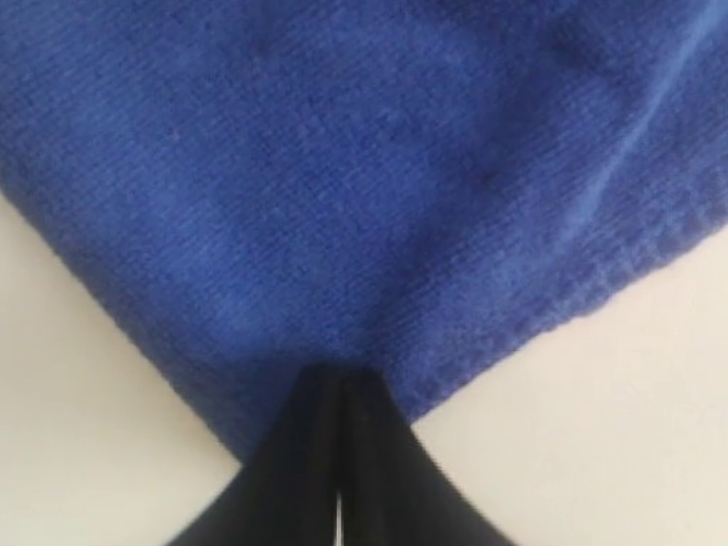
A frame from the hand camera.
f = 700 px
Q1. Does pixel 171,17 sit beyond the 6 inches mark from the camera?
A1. Nope

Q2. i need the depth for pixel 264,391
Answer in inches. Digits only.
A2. 5

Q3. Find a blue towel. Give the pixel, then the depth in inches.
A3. 354,136, 4 inches

